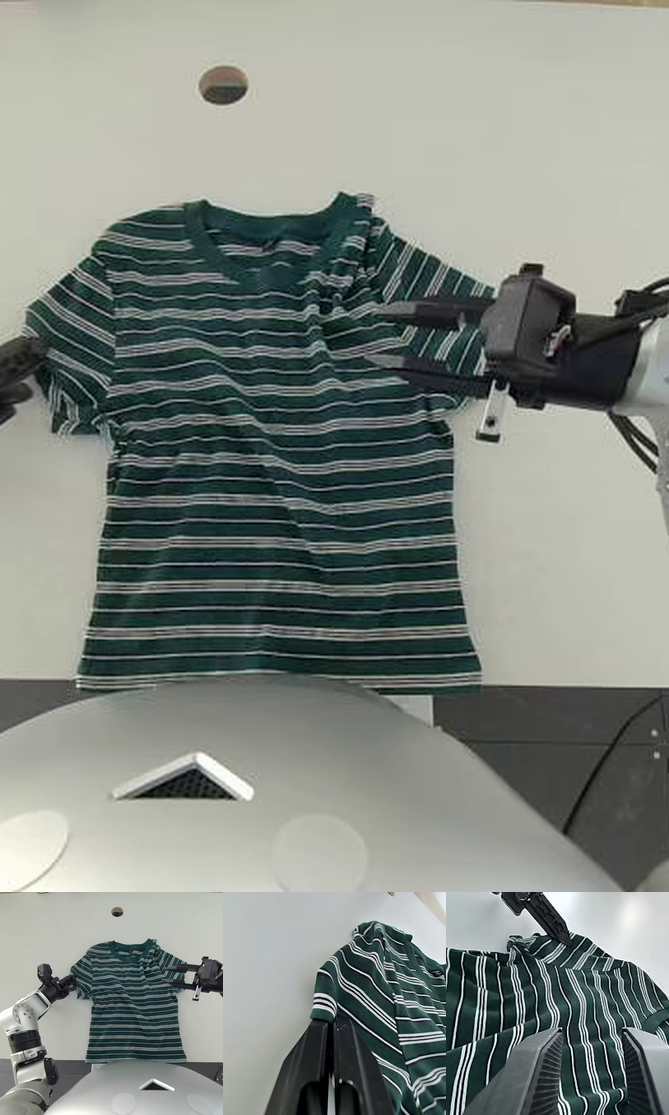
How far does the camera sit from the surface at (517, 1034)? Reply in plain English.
It's about 23.1 cm away.

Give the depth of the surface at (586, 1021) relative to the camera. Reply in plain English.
Approximately 26.6 cm.

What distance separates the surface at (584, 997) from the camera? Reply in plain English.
29.3 cm.

